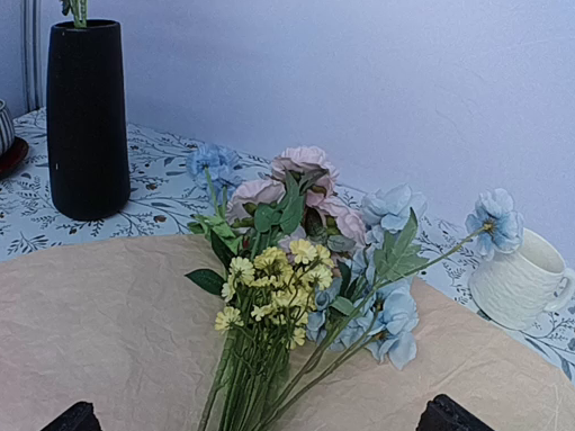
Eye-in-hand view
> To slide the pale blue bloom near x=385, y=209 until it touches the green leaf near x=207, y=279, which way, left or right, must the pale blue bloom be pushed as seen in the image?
Left
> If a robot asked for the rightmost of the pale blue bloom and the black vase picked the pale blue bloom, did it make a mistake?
No
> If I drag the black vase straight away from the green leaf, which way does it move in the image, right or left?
Left
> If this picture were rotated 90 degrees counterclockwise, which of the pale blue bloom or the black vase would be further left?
The black vase
